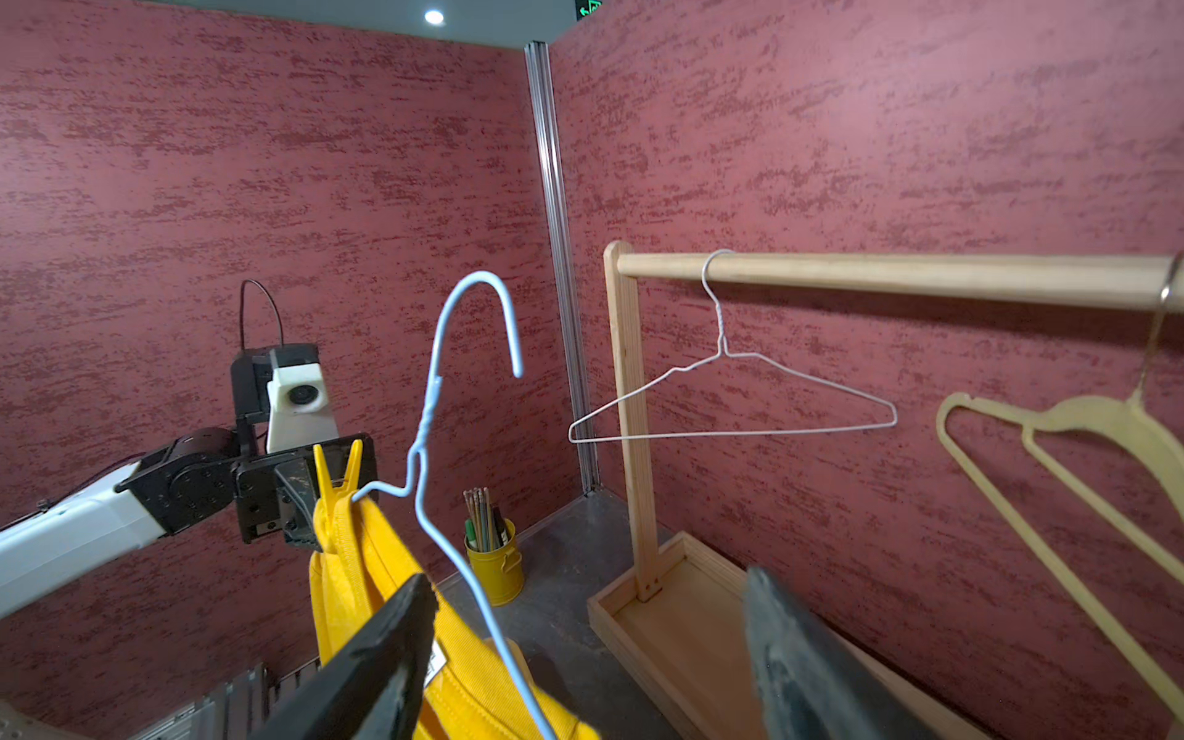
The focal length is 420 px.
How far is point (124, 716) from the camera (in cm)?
62.4
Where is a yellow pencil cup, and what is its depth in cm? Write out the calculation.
Pixel: (495, 566)
Endpoints: (476, 576), (520, 554)
Apparent size = √((520 - 476)² + (576 - 554)²) = 49 px
True size ≈ 8.6 cm
Depth = focal length · true size / apparent size = 420 · 8.6 / 49 = 73.7 cm
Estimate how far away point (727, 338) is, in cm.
66.2
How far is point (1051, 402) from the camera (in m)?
0.393
